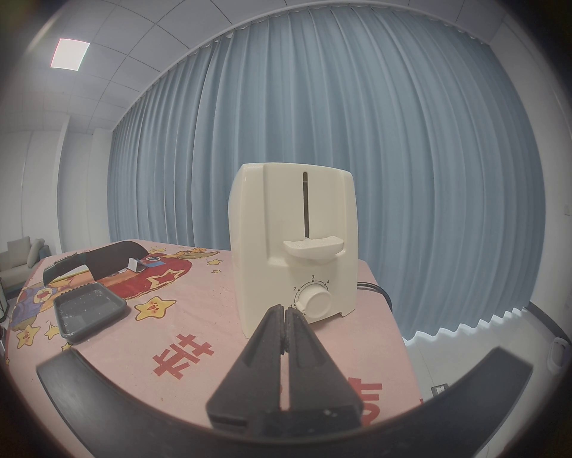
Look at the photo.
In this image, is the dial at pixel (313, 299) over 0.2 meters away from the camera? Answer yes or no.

No.

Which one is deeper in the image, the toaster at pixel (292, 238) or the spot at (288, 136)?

The spot at (288, 136), it's more distant.

